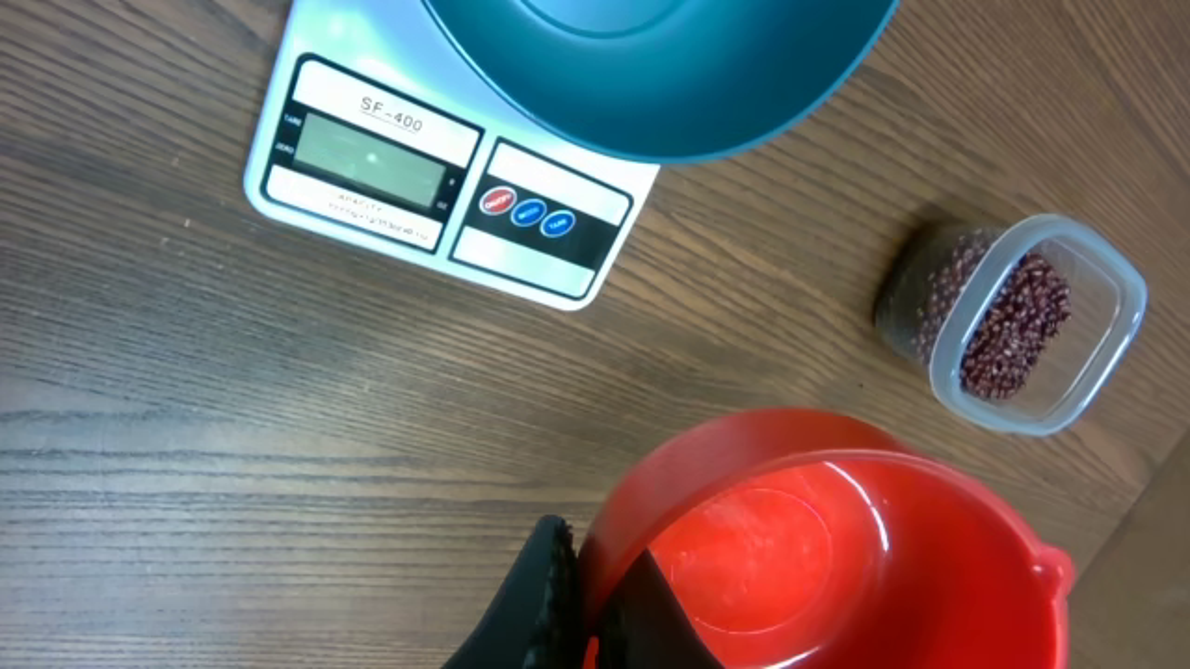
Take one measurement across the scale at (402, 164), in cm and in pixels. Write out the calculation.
Actual span ≈ 15.1 cm
Edges: (270, 87), (641, 202)
Apparent span = √((641 − 270)² + (202 − 87)²) = 388 px
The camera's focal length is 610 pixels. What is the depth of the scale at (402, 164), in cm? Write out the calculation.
Depth = focal length × actual span ÷ apparent span = 610 × 15.1 ÷ 388 = 23.7 cm
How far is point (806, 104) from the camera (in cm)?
19.2
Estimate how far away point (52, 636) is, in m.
0.268
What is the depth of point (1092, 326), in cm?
39.4
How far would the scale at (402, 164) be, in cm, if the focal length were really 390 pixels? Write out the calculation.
Depth = focal length × actual span ÷ apparent span = 390 × 15.1 ÷ 388 = 15.2 cm
